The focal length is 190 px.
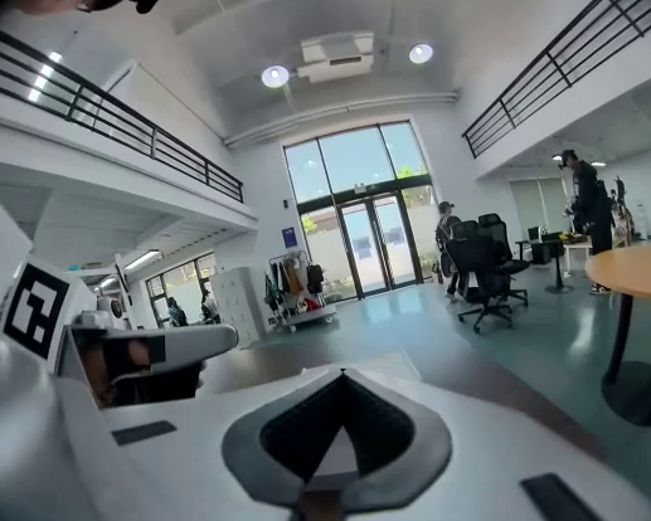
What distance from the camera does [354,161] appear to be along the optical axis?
460.1cm

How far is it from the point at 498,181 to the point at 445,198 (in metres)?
1.87

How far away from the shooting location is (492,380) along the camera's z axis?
0.25 m

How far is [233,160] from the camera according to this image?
4563mm

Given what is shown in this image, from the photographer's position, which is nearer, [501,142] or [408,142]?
[501,142]

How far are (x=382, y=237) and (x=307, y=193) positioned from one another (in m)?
2.16

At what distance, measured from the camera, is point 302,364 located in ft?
2.01

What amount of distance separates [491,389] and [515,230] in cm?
614.7

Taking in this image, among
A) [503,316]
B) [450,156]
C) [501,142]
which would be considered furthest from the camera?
[450,156]

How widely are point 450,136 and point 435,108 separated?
95.9cm

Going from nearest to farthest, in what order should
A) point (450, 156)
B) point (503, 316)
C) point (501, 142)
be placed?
point (503, 316) < point (501, 142) < point (450, 156)

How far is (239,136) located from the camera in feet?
13.62

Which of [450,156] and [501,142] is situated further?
[450,156]

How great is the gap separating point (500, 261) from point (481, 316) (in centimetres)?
99.7

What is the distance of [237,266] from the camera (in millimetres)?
4542

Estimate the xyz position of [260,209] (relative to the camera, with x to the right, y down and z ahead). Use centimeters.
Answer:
(-160.5, -125.2, 452.1)

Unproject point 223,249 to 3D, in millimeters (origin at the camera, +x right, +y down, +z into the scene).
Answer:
(-2598, -295, 4595)

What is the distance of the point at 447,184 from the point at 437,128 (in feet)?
5.33

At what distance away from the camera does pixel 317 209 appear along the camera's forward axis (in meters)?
4.68

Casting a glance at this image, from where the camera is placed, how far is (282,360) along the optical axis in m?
0.68

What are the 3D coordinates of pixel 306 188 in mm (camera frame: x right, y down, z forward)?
(-493, -1839, 4701)

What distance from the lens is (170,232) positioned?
3.35 metres

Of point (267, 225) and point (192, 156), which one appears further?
point (267, 225)
